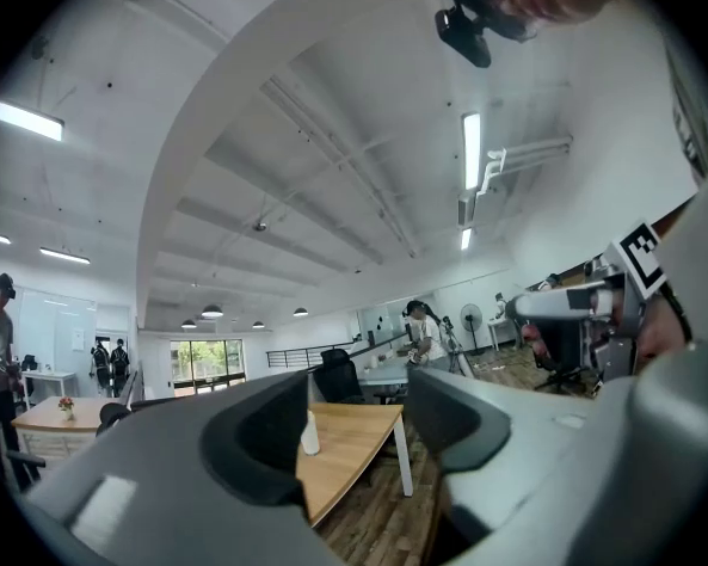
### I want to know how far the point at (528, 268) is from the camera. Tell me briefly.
Estimated at 3.93 meters.

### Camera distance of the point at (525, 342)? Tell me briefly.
About 3.53 meters.

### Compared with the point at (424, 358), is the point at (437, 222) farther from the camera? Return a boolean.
True

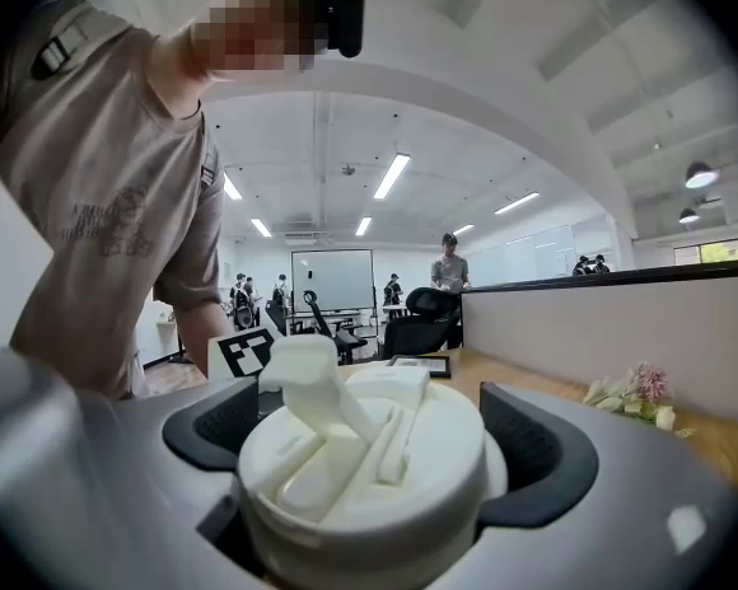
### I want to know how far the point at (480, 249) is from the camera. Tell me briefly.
Estimated at 5.82 meters.

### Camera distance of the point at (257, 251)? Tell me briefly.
About 5.51 meters.

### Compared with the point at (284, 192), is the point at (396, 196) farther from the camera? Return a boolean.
True

